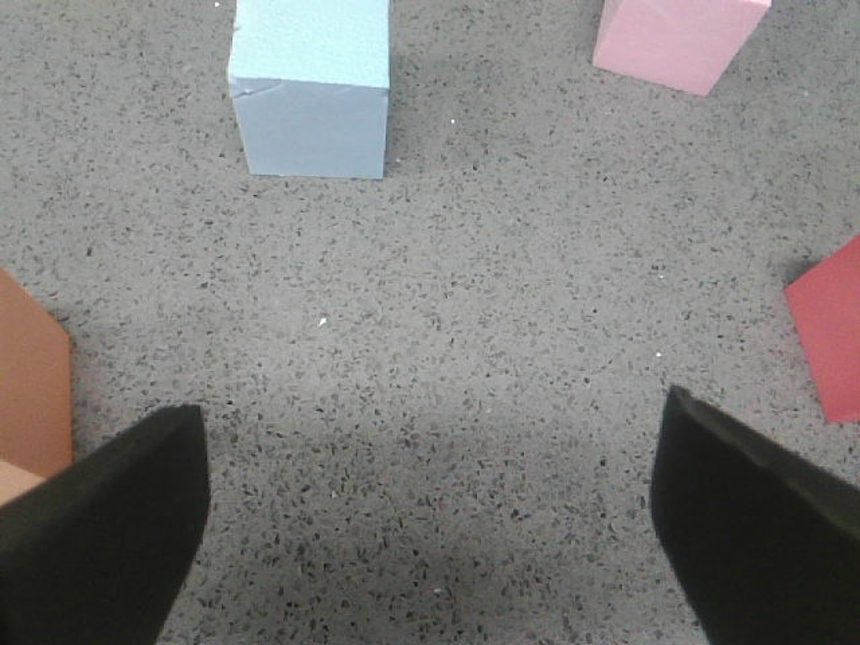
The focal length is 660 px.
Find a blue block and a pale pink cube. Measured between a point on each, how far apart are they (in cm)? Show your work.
Blue block: pixel (309, 59), depth ~ 25.0 cm
Pale pink cube: pixel (676, 43), depth ~ 32.4 cm
Gap in the image plane ~ 16.9 cm
Depth gap = 32.4 - 25.0 = 7.4 cm
Distance = sqrt(gap in the image plane**2 + depth gap**2) = sqrt(16.9**2 + 7.4**2) = 18.4 cm
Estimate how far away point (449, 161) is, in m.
0.311
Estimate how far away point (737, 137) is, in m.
0.338
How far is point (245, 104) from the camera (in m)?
0.255
